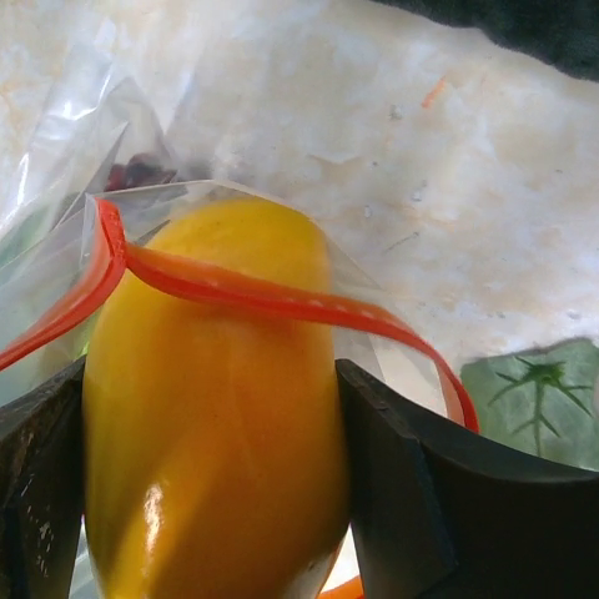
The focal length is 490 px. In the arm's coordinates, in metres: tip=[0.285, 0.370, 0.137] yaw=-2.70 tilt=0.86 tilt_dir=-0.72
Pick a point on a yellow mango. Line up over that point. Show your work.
Yellow mango: pixel (216, 477)
Where the gripper would land: (222, 369)
Error right in the image ≈ 0.021 m
Error up in the image ≈ -0.009 m
Image right, in the arm's axes = (cos(yaw), sin(yaw)) = (cos(-2.70), sin(-2.70)) = (-0.904, -0.427)
Image up, in the arm's axes = (-sin(yaw), cos(yaw)) = (0.427, -0.904)
Move = error right × image right + error up × image up = 0.021 × (-0.904, -0.427) + (-0.009) × (0.427, -0.904) = (-0.023, -0.001) m
Target = tip + move = (0.285, 0.370) + (-0.023, -0.001) = (0.262, 0.369) m
Length of the move = √((-0.023)² + (-0.001)²) = 0.023 m
Lined up to begin with (within 0.02 m)? 0.023 ≥ 0.02, so no
